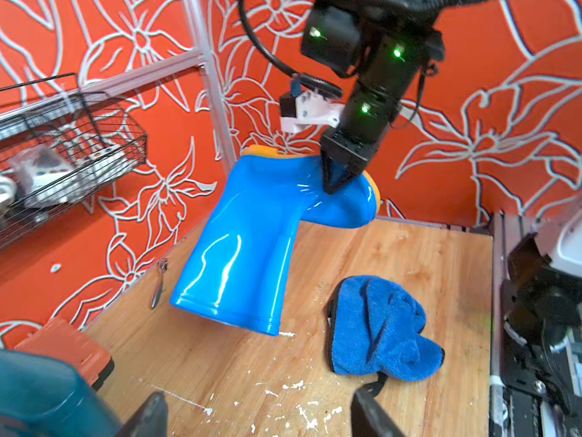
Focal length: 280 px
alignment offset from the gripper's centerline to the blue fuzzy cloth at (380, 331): Right 19cm; down 22cm
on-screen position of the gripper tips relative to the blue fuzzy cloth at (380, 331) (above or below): Below
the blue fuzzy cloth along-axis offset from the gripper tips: 26cm
